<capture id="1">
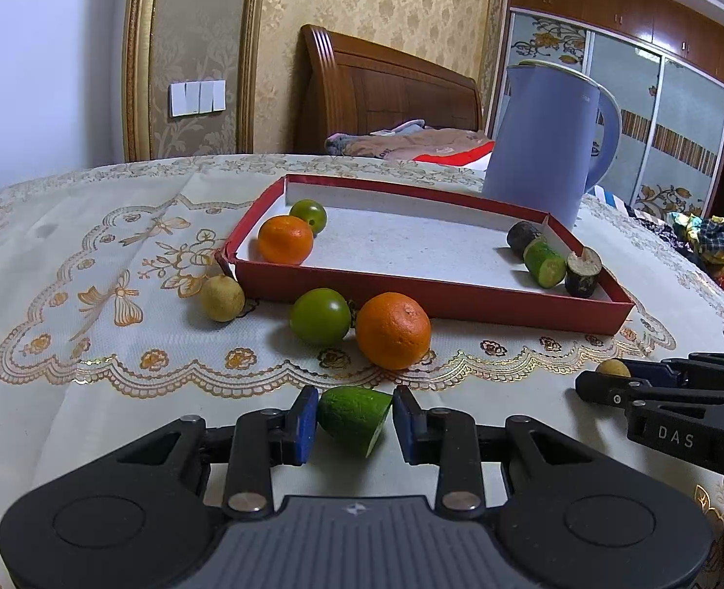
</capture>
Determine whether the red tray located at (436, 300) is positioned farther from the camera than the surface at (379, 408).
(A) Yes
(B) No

A

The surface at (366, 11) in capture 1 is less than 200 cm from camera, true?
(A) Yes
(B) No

A

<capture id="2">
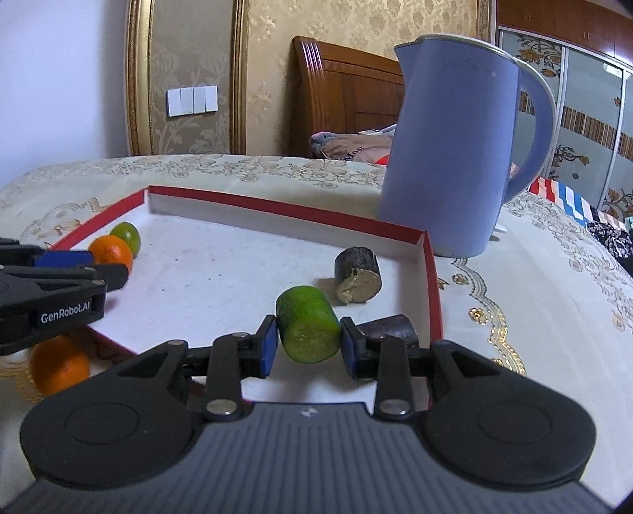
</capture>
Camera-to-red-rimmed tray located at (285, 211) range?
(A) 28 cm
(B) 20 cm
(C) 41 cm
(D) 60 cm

A

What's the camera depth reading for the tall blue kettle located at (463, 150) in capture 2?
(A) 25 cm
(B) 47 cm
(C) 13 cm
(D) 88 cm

A

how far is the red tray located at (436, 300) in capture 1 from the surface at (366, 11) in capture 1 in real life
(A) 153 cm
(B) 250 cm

A

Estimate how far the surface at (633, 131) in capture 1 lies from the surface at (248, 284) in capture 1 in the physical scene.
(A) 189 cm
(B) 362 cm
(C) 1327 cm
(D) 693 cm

B

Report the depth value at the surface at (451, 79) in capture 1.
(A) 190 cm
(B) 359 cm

A

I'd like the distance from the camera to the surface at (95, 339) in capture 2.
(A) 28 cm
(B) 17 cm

B

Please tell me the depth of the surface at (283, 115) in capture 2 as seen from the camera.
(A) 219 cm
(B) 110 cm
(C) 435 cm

B

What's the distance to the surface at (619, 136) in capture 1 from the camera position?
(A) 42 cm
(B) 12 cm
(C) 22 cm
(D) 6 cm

A

